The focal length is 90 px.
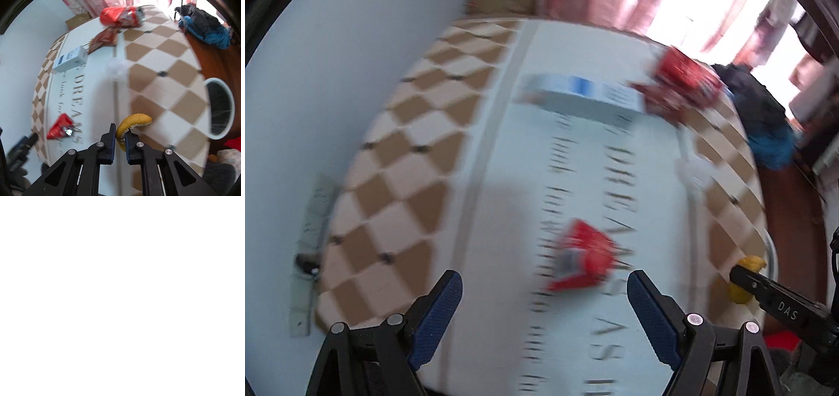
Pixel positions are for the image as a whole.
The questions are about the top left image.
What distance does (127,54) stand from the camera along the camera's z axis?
0.165 metres

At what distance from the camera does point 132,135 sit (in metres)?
0.097

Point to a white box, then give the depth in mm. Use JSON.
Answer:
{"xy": [70, 60], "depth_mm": 173}

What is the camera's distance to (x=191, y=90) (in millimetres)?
117

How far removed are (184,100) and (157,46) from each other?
114 mm

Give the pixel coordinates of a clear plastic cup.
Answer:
(117,68)

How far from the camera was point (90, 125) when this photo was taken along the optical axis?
6.28 inches

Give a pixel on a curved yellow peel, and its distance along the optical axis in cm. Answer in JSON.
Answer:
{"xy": [135, 120], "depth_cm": 10.1}

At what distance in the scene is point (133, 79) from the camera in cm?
15.2

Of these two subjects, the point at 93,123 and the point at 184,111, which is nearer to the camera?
the point at 184,111

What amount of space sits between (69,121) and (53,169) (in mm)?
136

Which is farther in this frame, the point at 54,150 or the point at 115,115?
the point at 54,150

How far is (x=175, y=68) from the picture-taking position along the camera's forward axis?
132 mm

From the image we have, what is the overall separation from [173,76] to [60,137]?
0.237 metres

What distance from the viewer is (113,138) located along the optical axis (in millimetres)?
92

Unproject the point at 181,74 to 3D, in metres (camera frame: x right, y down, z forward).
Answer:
(0.104, -0.047, 0.127)

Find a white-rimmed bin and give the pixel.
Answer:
[219, 109]

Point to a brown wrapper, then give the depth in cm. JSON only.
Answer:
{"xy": [103, 39], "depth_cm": 16.7}

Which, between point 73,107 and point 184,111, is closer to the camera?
point 184,111

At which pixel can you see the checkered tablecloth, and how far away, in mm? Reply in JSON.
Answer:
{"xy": [166, 57], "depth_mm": 140}

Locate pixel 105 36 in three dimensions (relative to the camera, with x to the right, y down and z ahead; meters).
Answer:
(-0.033, -0.146, 0.167)

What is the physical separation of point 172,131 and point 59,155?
25.4 centimetres

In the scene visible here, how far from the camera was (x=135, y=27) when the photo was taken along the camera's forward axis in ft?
0.579
